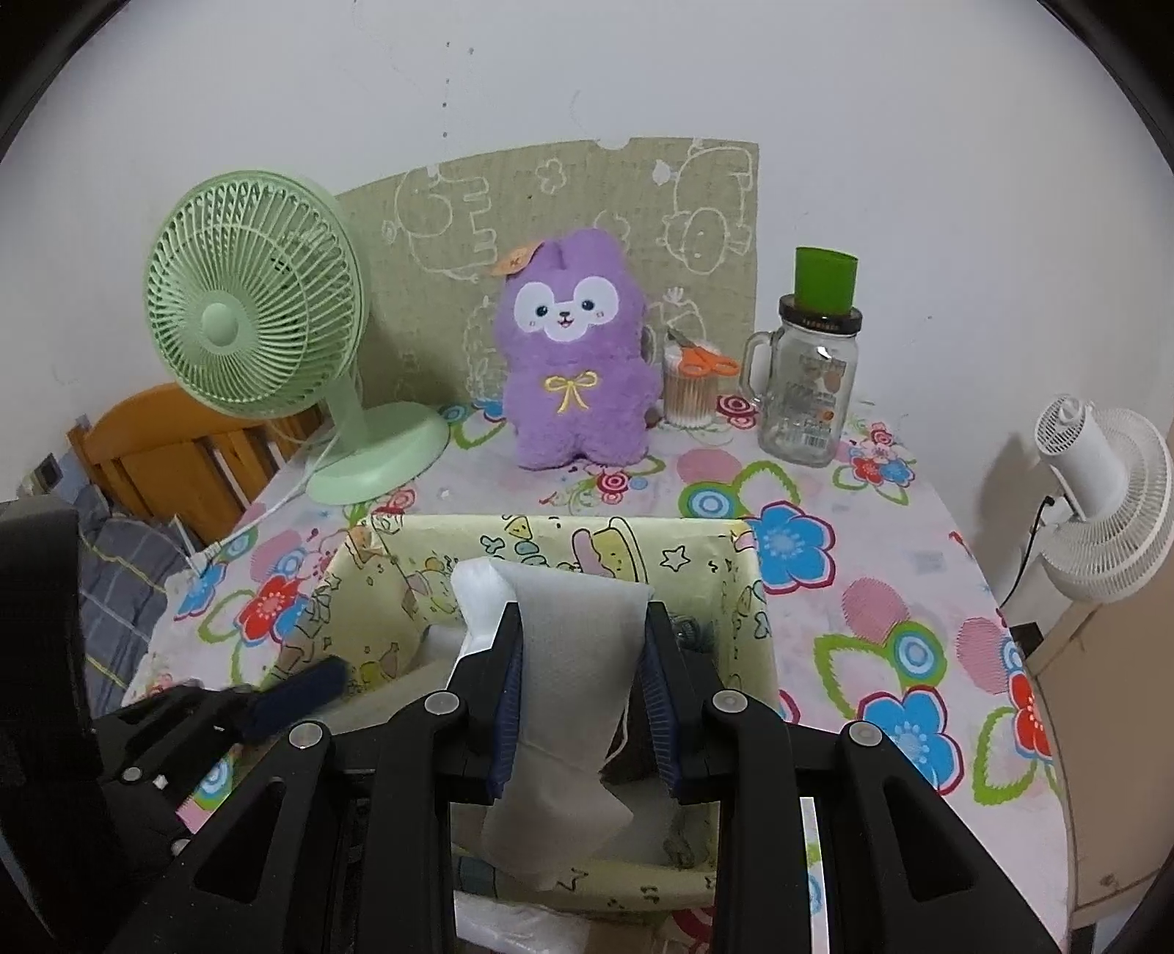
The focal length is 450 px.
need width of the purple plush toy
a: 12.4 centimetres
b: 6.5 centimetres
a
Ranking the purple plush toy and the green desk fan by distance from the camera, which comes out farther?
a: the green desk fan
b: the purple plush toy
b
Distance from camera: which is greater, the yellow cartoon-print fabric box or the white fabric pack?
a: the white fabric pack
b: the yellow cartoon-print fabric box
b
